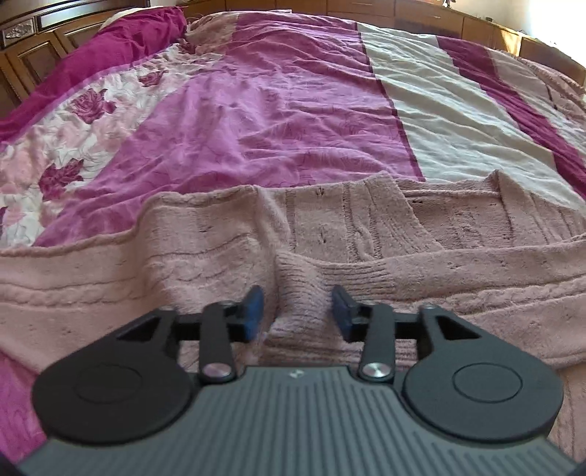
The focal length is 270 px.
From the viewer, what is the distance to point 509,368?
0.047 metres

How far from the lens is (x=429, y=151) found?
305 millimetres

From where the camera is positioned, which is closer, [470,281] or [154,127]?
[470,281]

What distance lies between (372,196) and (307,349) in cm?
14.6

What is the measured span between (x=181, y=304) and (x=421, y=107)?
43.8cm

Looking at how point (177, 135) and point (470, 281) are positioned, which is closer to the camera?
point (470, 281)

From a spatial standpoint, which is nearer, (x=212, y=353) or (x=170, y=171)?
(x=212, y=353)

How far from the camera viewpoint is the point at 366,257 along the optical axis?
0.639 feet

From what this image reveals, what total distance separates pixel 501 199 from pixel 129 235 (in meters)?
0.368

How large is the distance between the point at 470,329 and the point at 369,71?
59.8 centimetres

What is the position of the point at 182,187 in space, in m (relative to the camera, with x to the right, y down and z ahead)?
(-0.107, -0.035, 0.239)

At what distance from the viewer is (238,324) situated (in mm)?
89

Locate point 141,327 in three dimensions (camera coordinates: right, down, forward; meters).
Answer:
(-0.054, 0.036, 0.079)

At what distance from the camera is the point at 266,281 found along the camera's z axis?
0.586ft

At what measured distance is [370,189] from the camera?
0.783ft

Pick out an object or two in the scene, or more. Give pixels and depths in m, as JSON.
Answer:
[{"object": "pink knitted sweater", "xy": [205, 264], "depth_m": 0.187}]

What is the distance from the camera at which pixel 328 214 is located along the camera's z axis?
22.6 cm

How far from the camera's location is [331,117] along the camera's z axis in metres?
0.354
